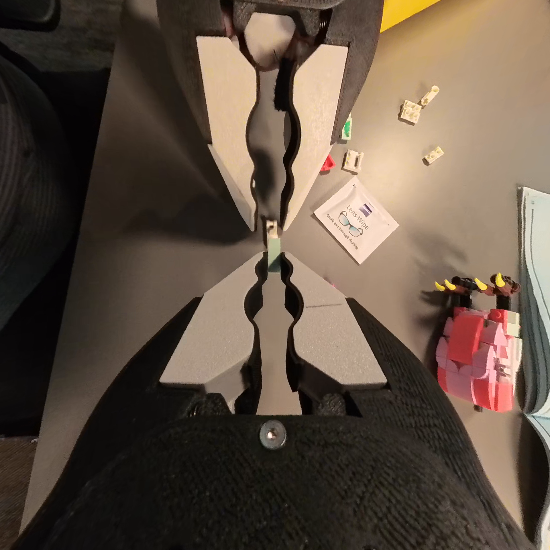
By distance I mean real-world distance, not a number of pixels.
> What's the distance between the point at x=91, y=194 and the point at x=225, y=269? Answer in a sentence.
The segment joining the point at x=91, y=194 and the point at x=225, y=269 has a length of 0.107 metres.
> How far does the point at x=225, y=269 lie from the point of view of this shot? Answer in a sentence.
By my estimate, the point at x=225, y=269 is 0.168 metres from the camera.
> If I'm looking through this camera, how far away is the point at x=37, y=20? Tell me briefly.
The point at x=37, y=20 is at a depth of 0.258 metres.
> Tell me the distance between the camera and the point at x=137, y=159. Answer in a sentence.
Along the camera's viewing axis, the point at x=137, y=159 is 0.171 metres out.
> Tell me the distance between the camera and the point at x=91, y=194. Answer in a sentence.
The camera is separated from the point at x=91, y=194 by 0.163 metres.
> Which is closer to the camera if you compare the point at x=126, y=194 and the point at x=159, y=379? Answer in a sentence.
Of the point at x=126, y=194 and the point at x=159, y=379, the camera is closer to the point at x=159, y=379.
